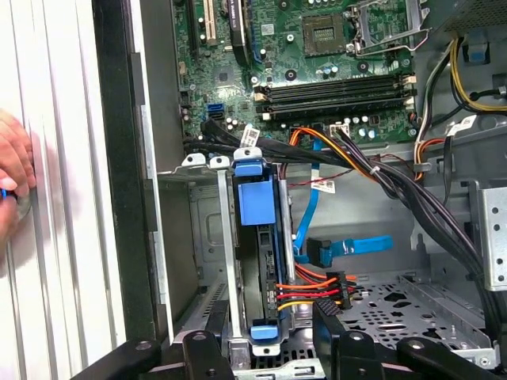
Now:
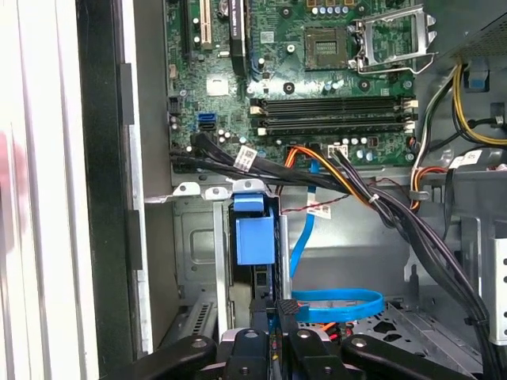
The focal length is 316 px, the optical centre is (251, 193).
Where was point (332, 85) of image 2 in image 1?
[331, 69]
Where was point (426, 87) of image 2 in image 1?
[425, 64]
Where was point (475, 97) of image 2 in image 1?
[476, 70]
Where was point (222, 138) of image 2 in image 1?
[230, 126]
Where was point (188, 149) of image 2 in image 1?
[200, 138]
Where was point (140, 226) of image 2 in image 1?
[154, 191]
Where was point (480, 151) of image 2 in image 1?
[475, 116]
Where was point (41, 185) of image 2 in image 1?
[71, 181]
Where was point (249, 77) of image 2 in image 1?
[253, 67]
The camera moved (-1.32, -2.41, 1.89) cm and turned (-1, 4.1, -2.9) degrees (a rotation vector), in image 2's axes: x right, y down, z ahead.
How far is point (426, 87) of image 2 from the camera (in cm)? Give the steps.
Same point in image 1: (425, 64)
Lens distortion: small
Without the rotation = (425, 64) rotated by (1, -4.1, 2.9) degrees = (404, 71)
Parallax in x = 404 - 426 = -22 px
Pixels from centre = 404 - 251 = 153 px
Depth = (focal length × move right - pixels from centre × move ahead) / parallax = (316 × (-1.32) - 153 × 1.89) / (-22) = (-417.12 - 289.17) / (-22) = -706.29 / (-22) = 32.1 cm
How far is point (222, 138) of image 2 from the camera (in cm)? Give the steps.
Same point in image 1: (230, 126)
Lens distortion: small
Without the rotation = (230, 126) rotated by (1, -4.1, 2.9) degrees = (211, 118)
Parallax in y = 118 - 138 = -20 px
Pixels from centre = 118 - 193 = -75 px
Depth = (focal length × move down - pixels from centre × move ahead) / parallax = (316 × (-2.41) - (-75) × 1.89) / (-20) = (-761.56 - (-141.75)) / (-20) = -619.81 / (-20) = 31.0 cm
